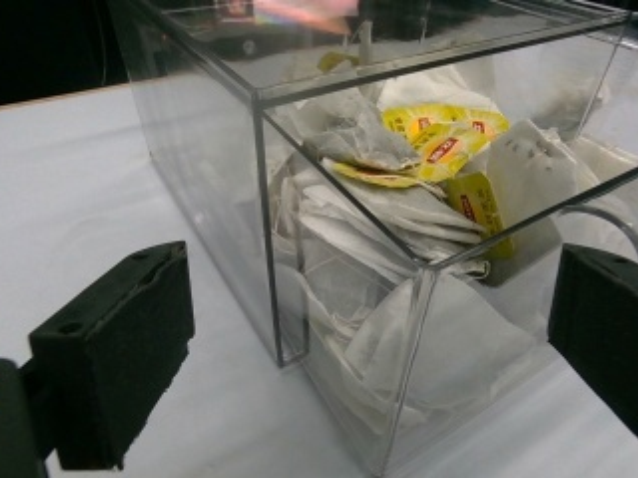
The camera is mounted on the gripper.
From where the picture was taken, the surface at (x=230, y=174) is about 0.13 m away.
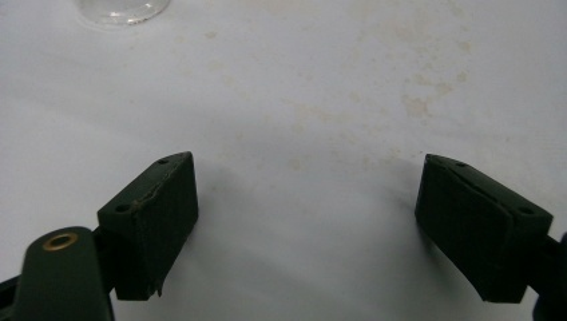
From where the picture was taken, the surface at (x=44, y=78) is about 0.13 m away.
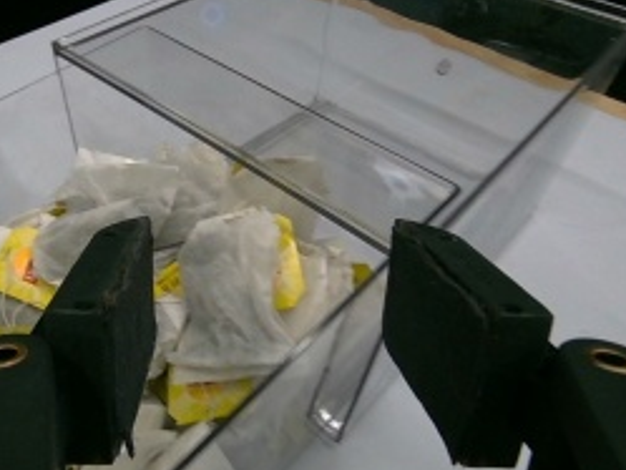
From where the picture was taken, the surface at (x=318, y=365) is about 0.14 m away.
